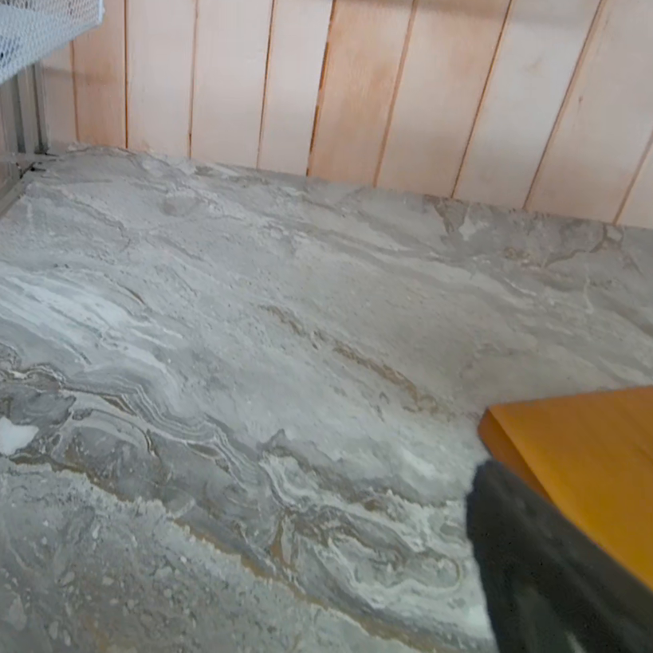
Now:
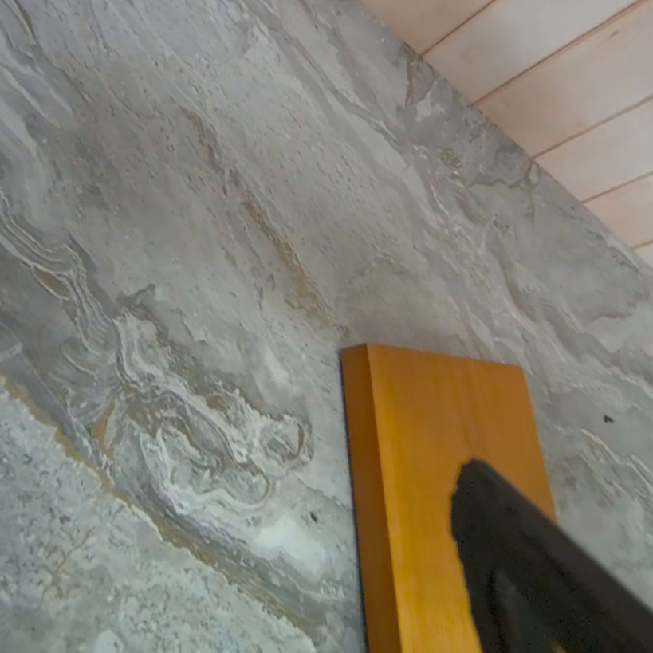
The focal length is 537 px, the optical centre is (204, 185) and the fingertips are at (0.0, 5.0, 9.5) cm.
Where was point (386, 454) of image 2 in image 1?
[557, 493]
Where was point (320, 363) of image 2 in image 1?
[463, 449]
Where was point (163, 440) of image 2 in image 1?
[336, 547]
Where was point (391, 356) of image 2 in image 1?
[518, 409]
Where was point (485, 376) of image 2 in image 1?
[640, 402]
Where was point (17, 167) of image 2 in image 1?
[156, 383]
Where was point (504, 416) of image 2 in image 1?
out of view
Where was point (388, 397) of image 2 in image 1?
[533, 444]
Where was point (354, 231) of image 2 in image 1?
[445, 337]
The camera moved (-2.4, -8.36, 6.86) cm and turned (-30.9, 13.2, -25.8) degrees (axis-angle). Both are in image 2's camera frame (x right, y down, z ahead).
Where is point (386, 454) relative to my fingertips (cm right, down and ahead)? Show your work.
Match in image 1: (557, 493)
Lens distortion: small
With the camera's turn undone = (557, 493) rotated by (30.9, -13.2, 25.8) degrees = (292, 238)
Parallax in y = 238 − 454 = -216 px
Pixels from centre = 238 − 185 = 53 px
Depth = (focal length × move down − pixels from centre × move ahead) / parallax = (537 × (-8.36) − 53 × 6.86) / (-216) = (-4489.32 − 363.58) / (-216) = -4852.9 / (-216) = 22.5 cm
Right of the camera ≈ 7.6 cm
Down from the camera ≈ 10.6 cm
From the fingertips = (right, down, depth) − fingertips = (7.6, 10.6, 22.5) − (0.0, 5.0, 9.5) = (7.6, 5.6, 13.0) cm
Between the fingers? no
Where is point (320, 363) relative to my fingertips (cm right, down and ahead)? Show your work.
Match in image 1: (463, 449)
Lens distortion: small
With the camera's turn undone = (463, 449) rotated by (30.9, -13.2, 25.8) degrees = (248, 187)
Parallax in y = 187 − 363 = -176 px
Pixels from centre = 187 − 185 = 2 px
Depth = (focal length × move down − pixels from centre × move ahead) / parallax = (537 × (-8.36) − 2 × 6.86) / (-176) = (-4489.32 − 13.72) / (-176) = -4503.04 / (-176) = 25.6 cm
Right of the camera ≈ 5.5 cm
Down from the camera ≈ 8.0 cm
From the fingertips = (right, down, depth) − fingertips = (5.5, 8.0, 25.6) − (0.0, 5.0, 9.5) = (5.5, 3.0, 16.1) cm
Between the fingers? no
